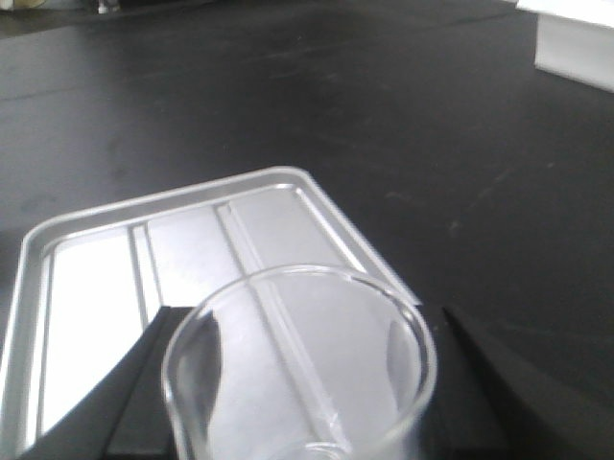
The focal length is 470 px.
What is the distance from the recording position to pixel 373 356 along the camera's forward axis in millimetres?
115

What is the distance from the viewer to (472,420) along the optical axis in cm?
8.0

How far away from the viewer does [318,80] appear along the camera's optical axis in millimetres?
455

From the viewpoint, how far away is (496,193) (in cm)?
27.5

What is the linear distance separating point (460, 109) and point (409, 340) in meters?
0.324

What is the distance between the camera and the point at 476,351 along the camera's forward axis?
9.1 centimetres

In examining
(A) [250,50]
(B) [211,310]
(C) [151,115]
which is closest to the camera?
(B) [211,310]

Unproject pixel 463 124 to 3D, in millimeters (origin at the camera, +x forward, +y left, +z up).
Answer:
(361, -119, 69)

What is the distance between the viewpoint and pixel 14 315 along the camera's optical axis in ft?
0.624

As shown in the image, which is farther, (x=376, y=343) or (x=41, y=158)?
(x=41, y=158)

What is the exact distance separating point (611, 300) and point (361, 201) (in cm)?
12.6

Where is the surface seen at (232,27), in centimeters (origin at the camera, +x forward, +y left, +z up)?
(65.1, 10.2, 25.7)

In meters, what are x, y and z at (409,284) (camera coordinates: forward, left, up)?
(0.210, -0.045, -0.031)

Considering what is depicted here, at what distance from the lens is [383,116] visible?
37.5 cm

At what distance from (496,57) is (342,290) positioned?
47.1cm

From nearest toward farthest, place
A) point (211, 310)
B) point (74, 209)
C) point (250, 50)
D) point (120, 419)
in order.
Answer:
point (120, 419) < point (211, 310) < point (74, 209) < point (250, 50)

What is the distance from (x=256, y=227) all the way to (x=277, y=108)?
175 millimetres

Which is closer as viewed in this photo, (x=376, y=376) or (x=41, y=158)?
(x=376, y=376)

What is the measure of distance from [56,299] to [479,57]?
1.530 feet

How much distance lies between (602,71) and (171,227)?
0.341 metres

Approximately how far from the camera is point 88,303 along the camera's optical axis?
0.658 ft

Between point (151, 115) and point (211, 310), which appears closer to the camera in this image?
point (211, 310)

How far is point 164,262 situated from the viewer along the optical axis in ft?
0.733
